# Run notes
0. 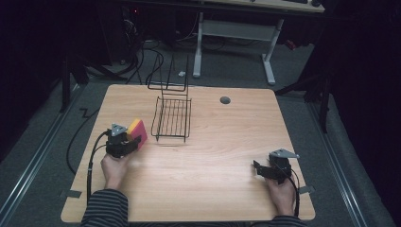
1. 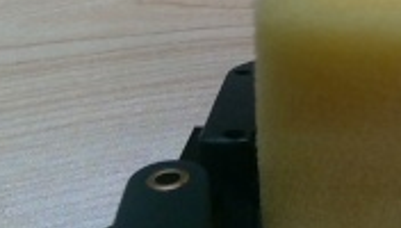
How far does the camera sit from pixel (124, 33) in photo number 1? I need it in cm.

17.9 centimeters

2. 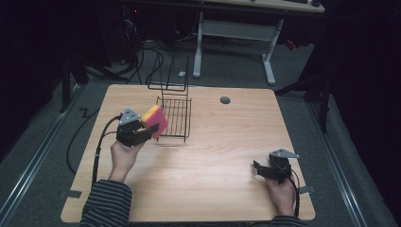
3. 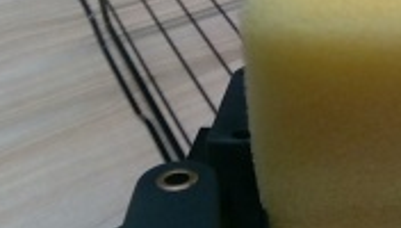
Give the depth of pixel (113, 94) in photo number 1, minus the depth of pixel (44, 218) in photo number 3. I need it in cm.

-8.1 centimeters

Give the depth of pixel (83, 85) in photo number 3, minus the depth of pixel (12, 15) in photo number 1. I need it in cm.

11.1 centimeters

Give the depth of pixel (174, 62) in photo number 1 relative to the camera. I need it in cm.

17.1 centimeters

